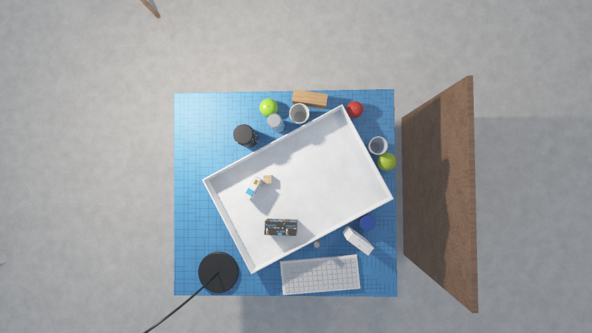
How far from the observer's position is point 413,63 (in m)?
2.16

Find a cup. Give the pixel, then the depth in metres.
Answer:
[299,113], 1.398 metres

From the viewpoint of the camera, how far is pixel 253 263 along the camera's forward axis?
1390 millimetres

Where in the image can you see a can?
[275,122]

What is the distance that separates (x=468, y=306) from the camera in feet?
4.11

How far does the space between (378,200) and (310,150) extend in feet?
1.09

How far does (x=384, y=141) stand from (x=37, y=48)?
2.31 metres

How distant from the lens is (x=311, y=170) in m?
1.39

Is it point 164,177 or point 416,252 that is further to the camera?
point 164,177

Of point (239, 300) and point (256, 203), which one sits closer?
point (256, 203)

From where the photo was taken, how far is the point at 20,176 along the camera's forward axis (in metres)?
2.25

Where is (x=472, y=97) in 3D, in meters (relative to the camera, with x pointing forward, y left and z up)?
(1.243, -0.623, 0.244)

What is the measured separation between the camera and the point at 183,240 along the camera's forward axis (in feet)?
4.62

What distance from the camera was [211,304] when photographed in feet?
7.13

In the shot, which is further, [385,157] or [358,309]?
[358,309]

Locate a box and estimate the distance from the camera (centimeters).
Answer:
[252,188], 132.7 centimeters

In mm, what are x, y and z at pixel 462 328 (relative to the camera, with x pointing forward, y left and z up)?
(2108, -994, -966)

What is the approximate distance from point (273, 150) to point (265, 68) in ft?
3.20

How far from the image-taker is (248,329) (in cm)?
216.1

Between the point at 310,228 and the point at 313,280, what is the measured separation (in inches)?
7.77
